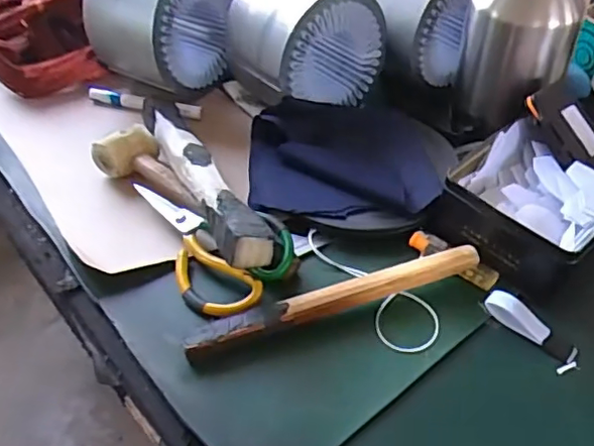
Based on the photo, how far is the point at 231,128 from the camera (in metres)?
0.732

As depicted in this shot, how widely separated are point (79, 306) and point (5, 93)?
41.3 centimetres

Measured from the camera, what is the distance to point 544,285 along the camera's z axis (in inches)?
18.91

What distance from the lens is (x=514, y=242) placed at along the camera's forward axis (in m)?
0.488

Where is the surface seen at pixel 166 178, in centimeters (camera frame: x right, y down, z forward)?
(-12.8, -4.3, 60.3)

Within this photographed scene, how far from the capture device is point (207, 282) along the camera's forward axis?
54.0 cm

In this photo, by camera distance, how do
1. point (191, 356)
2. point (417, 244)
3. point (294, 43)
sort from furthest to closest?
point (294, 43) → point (417, 244) → point (191, 356)

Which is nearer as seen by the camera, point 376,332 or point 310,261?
point 376,332

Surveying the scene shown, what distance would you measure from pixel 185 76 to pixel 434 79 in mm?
304

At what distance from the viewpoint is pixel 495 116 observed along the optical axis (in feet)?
2.250

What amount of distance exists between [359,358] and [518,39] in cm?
39.5

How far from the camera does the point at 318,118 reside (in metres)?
0.715

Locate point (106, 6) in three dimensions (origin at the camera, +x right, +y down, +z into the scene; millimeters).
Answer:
(-212, -243, 704)

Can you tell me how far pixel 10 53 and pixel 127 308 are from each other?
1.691 feet

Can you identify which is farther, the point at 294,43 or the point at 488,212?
the point at 294,43

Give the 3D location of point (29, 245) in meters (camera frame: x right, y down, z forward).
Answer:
(-0.252, 0.023, 0.585)

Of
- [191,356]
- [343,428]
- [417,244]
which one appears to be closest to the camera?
[343,428]

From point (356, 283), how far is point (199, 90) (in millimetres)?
378

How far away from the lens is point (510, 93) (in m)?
0.663

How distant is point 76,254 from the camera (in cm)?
54.4

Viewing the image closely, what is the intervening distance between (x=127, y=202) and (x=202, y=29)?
0.231m

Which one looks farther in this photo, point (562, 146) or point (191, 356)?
point (562, 146)

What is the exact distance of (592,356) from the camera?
452 mm
